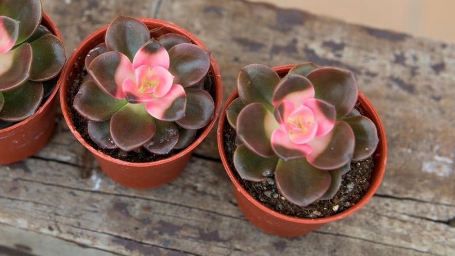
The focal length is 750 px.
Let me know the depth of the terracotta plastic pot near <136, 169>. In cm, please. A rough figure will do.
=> 40 centimeters
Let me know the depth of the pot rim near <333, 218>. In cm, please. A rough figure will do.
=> 38 centimeters
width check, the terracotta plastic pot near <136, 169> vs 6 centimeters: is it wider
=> yes
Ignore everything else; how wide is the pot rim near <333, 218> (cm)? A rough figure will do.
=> 9 centimeters
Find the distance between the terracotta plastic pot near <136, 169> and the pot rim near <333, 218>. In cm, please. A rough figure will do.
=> 11 centimeters
